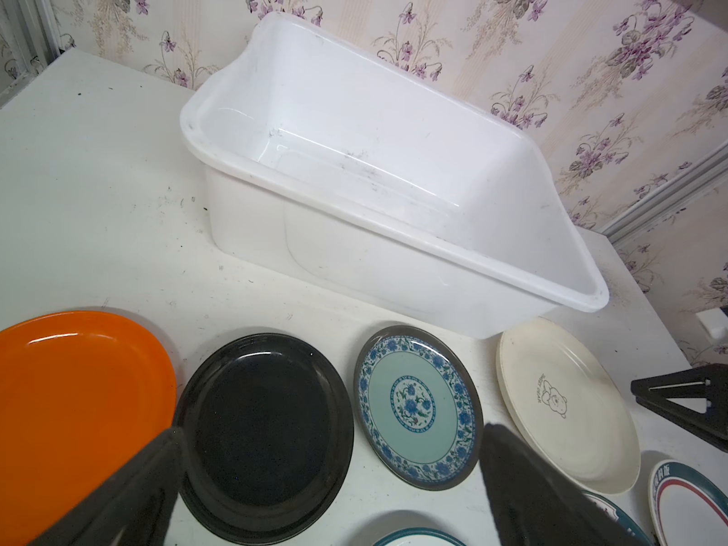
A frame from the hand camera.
1. Horizontally in the photo, is the path from the teal-patterned plate at (421, 416) to the orange plate at (54, 401) to the right or to the left? Format: JSON
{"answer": "left"}
2. In the photo, is the orange plate at (54, 401) further right or further left than the black plate at (263, 416)? Format: JSON
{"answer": "left"}
3. To open up space between the gripper and the cream bear plate at (566, 406), which way should the gripper move sideways? Format: JSON
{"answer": "left"}
4. depth check: moving the teal-patterned plate at (421, 416) to the orange plate at (54, 401), does it go closer to the camera or farther from it? Format: JSON
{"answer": "closer"}
5. To get to the orange plate at (54, 401), which way along the depth axis does the cream bear plate at (566, 406) move, closer to the camera or farther from it? Format: JSON
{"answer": "closer"}
